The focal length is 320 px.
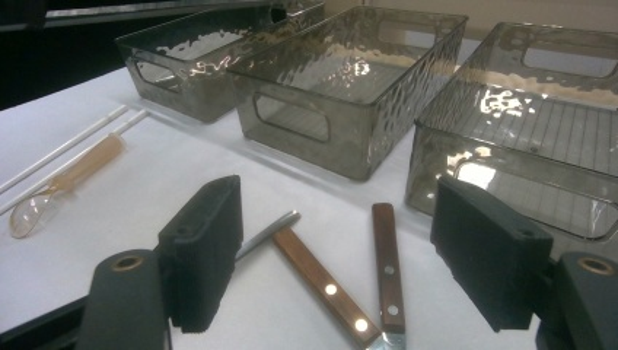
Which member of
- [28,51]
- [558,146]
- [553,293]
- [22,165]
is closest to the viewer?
[553,293]

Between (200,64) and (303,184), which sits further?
(200,64)

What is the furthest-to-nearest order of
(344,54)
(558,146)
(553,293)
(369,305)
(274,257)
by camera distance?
1. (344,54)
2. (558,146)
3. (274,257)
4. (369,305)
5. (553,293)

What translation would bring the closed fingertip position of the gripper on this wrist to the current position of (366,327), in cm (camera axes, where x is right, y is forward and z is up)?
(2.3, 6.2, -7.8)

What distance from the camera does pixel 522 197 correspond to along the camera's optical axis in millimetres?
252

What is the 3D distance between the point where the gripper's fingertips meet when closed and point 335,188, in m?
0.165

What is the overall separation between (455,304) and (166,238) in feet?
0.613

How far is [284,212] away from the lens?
26.0cm

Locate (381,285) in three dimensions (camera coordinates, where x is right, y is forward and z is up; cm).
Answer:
(4.5, 19.5, -6.8)

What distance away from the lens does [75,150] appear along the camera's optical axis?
348 millimetres

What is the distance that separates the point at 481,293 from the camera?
7.7 centimetres

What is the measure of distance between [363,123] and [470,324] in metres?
0.149

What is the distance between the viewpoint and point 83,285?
0.219 meters

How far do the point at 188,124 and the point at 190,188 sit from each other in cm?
11.8

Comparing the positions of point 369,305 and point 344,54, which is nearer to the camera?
point 369,305

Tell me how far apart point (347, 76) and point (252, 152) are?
0.657 feet

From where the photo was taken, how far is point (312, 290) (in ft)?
0.673

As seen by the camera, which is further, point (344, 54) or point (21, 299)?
point (344, 54)

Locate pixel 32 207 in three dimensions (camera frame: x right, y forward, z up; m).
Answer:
(-0.246, 0.281, -0.029)

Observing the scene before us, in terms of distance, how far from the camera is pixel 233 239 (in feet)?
0.284

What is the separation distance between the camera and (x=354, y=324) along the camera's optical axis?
0.177 m

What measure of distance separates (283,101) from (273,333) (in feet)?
0.587

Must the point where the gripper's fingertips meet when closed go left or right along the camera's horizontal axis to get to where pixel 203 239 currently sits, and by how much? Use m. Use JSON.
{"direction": "left", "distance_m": 0.031}

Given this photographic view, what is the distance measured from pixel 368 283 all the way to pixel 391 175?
0.364 ft

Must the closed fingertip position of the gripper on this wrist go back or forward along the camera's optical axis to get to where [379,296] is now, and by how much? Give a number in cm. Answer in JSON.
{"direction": "forward", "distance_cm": 7.9}

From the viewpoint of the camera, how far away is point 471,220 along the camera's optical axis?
0.264 ft

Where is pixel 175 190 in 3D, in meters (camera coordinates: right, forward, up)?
(-0.121, 0.288, -0.014)
